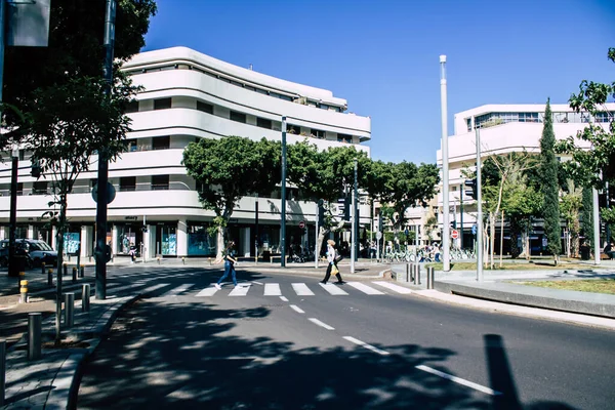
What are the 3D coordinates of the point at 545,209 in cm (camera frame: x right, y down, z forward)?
(1821, 35, 3947)

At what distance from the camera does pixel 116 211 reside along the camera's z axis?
44.1m

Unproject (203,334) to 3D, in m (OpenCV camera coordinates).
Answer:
(-1.79, 2.24, 8.91)

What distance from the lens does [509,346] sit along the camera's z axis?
25.1ft

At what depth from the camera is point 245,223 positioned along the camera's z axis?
49625 millimetres

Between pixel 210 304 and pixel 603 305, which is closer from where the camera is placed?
pixel 603 305

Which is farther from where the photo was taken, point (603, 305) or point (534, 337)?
point (603, 305)

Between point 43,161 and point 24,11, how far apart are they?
321 centimetres

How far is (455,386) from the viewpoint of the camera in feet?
18.0

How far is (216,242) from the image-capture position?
46.3 m

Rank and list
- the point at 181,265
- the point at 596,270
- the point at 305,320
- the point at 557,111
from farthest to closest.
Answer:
the point at 557,111 → the point at 181,265 → the point at 596,270 → the point at 305,320

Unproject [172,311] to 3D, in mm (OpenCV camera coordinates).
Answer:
(-3164, 2491, 12125)

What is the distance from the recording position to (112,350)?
7793 mm

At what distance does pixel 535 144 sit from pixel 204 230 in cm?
3857

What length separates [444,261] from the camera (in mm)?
22281

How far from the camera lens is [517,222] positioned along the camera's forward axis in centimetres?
4012

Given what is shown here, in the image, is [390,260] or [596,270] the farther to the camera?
[390,260]

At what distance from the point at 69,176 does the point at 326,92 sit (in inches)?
2247

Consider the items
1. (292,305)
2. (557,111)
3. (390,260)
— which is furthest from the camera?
(557,111)

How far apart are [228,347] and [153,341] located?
4.77ft

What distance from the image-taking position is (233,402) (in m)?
5.04

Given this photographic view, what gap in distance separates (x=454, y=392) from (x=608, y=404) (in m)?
1.40

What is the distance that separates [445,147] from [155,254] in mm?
30822
